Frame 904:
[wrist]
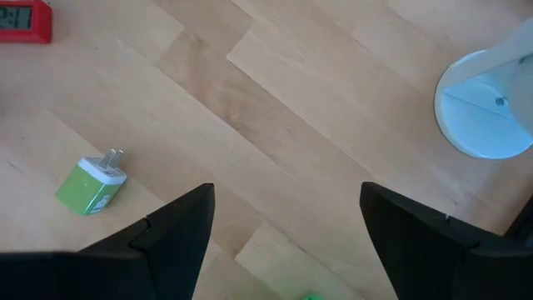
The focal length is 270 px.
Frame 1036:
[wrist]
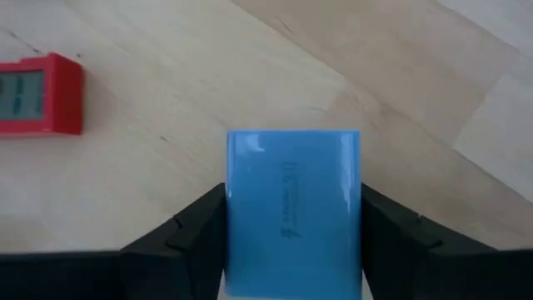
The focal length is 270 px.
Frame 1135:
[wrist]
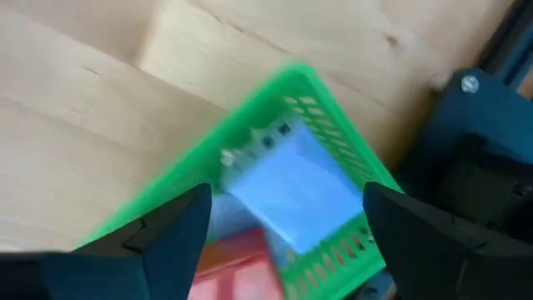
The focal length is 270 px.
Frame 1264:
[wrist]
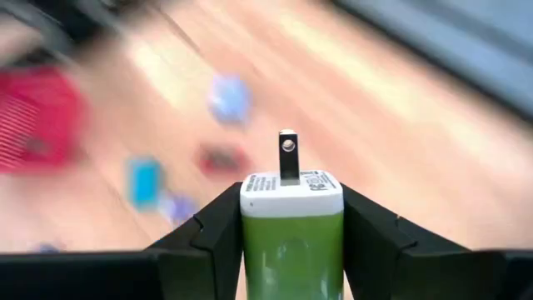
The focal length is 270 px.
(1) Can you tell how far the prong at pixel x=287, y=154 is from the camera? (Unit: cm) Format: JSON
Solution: {"value_cm": 9.3}
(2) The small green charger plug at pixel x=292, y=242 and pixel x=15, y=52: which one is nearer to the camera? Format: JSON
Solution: {"value": "small green charger plug at pixel x=292, y=242"}
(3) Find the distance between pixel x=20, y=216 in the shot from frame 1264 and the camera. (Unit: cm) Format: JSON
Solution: {"value_cm": 38.0}
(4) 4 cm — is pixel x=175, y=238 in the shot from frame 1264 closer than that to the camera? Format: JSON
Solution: {"value": false}
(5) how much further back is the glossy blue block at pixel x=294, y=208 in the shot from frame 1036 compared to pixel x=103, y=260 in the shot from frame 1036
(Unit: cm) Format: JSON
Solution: {"value_cm": 5.2}
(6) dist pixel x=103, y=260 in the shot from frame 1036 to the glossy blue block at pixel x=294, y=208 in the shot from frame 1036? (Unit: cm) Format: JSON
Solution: {"value_cm": 6.0}
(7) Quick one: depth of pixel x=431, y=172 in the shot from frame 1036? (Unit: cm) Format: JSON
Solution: {"value_cm": 10.2}
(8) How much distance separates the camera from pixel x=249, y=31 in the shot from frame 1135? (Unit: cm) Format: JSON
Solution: {"value_cm": 15.8}
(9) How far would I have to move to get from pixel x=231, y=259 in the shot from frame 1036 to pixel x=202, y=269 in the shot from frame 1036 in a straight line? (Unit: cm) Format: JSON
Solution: {"value_cm": 1.9}
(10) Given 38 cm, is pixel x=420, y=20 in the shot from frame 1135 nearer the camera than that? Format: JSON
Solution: {"value": true}
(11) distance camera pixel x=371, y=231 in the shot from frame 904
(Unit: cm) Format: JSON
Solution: {"value_cm": 9.8}
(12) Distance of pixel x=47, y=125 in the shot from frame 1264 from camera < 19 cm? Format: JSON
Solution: {"value": false}
